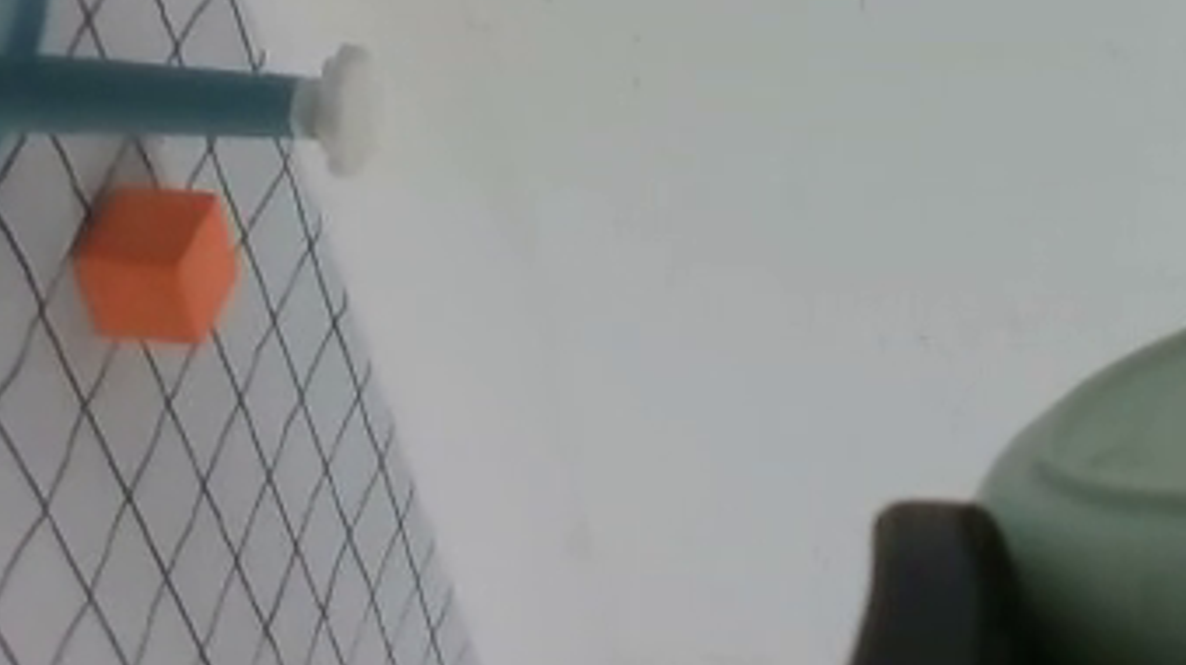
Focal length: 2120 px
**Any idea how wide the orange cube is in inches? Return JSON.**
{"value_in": 2.1}

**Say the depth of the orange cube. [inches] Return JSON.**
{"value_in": 26.8}

